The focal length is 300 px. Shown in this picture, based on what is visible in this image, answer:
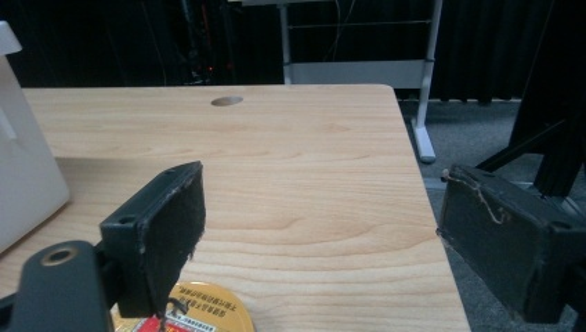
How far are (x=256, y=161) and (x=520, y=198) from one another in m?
0.243

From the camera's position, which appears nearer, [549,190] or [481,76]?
[549,190]

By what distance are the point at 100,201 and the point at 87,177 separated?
0.054 meters

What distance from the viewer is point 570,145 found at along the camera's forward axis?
3.464ft

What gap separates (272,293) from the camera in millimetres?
164

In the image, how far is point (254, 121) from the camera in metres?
0.390

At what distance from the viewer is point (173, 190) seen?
3.07 inches

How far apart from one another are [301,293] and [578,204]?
1529 mm

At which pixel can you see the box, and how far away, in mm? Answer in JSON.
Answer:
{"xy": [24, 173], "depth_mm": 209}

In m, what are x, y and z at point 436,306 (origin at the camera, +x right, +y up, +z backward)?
(0.074, -0.072, -0.153)

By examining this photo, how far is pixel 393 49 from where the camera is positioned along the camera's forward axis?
1.887 metres

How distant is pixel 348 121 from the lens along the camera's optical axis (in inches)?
14.64

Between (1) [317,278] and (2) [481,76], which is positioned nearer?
(1) [317,278]

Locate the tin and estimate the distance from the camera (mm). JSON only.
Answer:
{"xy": [201, 311], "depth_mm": 131}

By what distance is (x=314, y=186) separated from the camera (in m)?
0.253

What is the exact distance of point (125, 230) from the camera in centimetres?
6.2

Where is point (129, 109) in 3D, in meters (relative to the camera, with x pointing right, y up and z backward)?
(-0.251, 0.086, -0.461)

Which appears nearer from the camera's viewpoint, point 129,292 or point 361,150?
point 129,292

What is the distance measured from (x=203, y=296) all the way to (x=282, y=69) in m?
2.032
